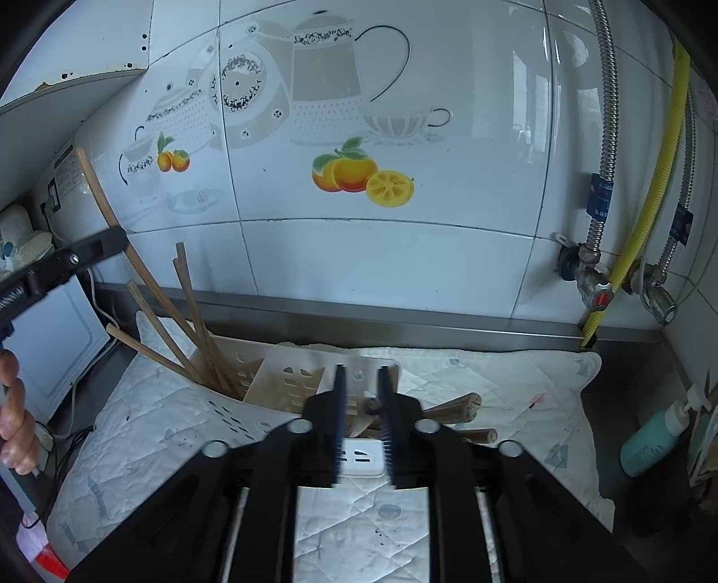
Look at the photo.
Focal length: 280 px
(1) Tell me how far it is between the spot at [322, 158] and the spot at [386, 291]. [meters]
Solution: 0.163
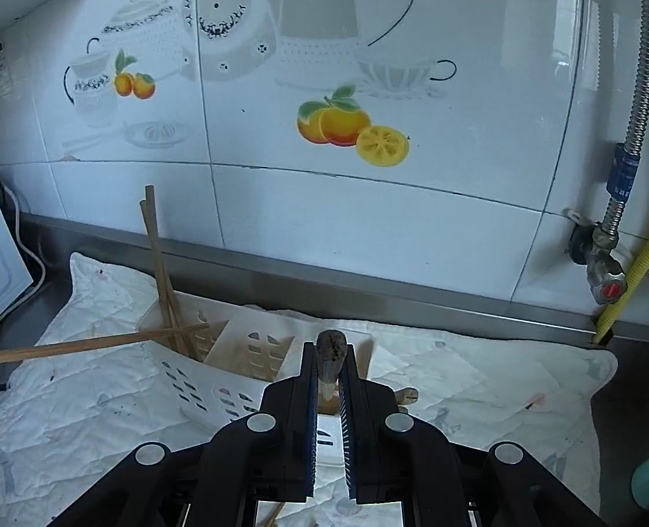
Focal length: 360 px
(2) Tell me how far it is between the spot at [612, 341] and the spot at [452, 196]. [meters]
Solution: 0.255
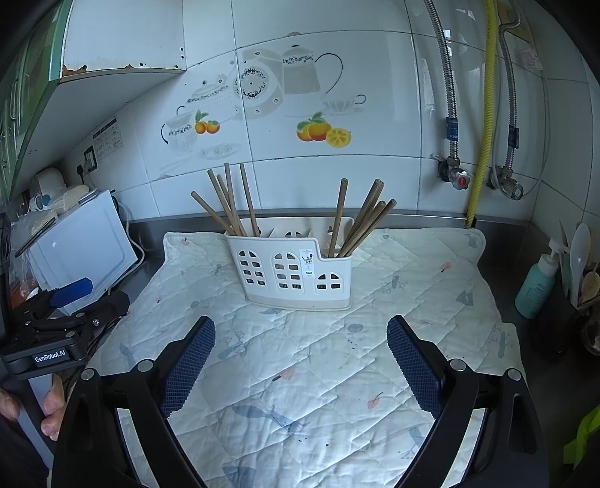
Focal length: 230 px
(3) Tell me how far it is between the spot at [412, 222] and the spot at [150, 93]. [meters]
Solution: 0.667
